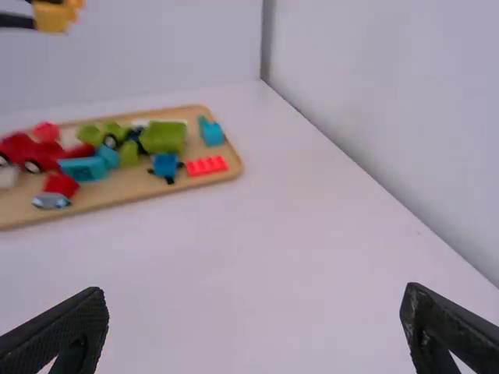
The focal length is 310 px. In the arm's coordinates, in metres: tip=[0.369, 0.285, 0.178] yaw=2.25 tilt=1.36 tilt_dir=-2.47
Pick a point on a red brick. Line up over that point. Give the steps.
Red brick: at (207, 165)
Where the gripper would land: below the picture
Offset right in the picture ≈ -0.067 m
Offset up in the picture ≈ 0.361 m
Picture right, in the arm's axes = (cos(yaw), sin(yaw)) = (cos(2.25), sin(2.25)) = (-0.628, 0.778)
Picture up, in the arm's axes = (-sin(yaw), cos(yaw)) = (-0.778, -0.628)
Move = offset right · picture right + offset up · picture up = -0.067 · (-0.628, 0.778) + 0.361 · (-0.778, -0.628) = (-0.239, -0.279) m
Goal = tip + move = (0.369, 0.285) + (-0.239, -0.279) = (0.130, 0.006) m
Distance to move = √((-0.239)² + (-0.279)²) = 0.367 m
Lined up before moving (within 0.02 m)? 0.367 ≥ 0.02, so no
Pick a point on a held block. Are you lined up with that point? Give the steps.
Held block: at (54, 17)
Where the gripper would land: below the picture
Offset right in the picture ≈ -0.179 m
Offset up in the picture ≈ 0.255 m
Picture right, in the arm's axes = (cos(yaw), sin(yaw)) = (cos(2.25), sin(2.25)) = (-0.628, 0.778)
Picture up, in the arm's axes = (-sin(yaw), cos(yaw)) = (-0.778, -0.628)
Move = offset right · picture right + offset up · picture up = -0.179 · (-0.628, 0.778) + 0.255 · (-0.778, -0.628) = (-0.086, -0.299) m
Goal = tip + move = (0.369, 0.285) + (-0.086, -0.299) = (0.283, -0.014) m
Distance to move = √((-0.086)² + (-0.299)²) = 0.311 m
Lined up (within 0.02 m)? 0.311 ≥ 0.02, so no
